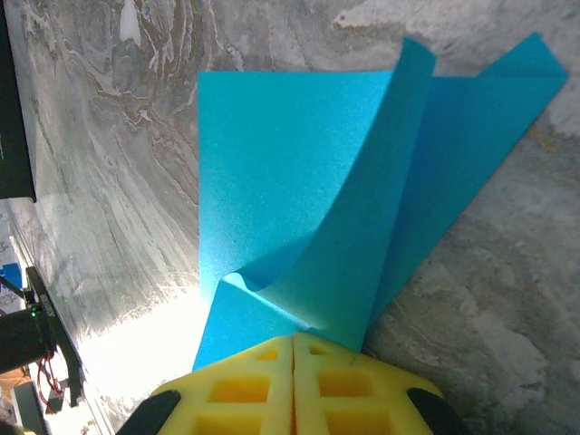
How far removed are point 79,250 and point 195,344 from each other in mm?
175

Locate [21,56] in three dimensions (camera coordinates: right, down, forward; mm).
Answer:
(-237, -142, 308)

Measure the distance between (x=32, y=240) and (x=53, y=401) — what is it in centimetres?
19.7

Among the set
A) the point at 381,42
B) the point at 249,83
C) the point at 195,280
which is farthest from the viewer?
the point at 195,280

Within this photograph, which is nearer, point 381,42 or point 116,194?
point 381,42

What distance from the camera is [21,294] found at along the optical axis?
1.541ft

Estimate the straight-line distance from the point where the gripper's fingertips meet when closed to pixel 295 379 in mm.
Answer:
26

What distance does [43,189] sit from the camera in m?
0.334

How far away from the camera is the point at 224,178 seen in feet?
0.356

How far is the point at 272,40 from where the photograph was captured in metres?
0.086

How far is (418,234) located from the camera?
0.217 ft

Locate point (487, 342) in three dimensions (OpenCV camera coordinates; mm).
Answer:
(34, 21, 61)

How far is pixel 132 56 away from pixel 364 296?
13.5cm

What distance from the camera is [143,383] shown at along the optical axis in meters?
0.205

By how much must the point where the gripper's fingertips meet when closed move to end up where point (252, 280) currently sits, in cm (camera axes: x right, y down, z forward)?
(-1.3, -1.7, 1.3)

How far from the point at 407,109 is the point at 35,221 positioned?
18.01 inches

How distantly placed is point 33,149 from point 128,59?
0.262m

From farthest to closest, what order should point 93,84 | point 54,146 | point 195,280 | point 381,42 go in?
point 54,146
point 93,84
point 195,280
point 381,42

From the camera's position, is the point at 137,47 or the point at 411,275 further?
the point at 137,47

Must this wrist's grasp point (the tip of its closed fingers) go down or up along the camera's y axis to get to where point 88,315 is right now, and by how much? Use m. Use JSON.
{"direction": "down", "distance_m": 0.043}

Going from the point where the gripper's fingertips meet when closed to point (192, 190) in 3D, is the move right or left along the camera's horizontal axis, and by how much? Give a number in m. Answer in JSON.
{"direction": "left", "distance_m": 0.036}

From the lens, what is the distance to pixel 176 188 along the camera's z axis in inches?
5.32

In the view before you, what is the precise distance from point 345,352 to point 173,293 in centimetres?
9.8

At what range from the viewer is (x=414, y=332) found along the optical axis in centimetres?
7.0

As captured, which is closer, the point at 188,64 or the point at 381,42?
the point at 381,42

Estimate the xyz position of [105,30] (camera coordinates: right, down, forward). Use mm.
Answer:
(-85, -86, 161)

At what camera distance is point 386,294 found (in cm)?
7.3
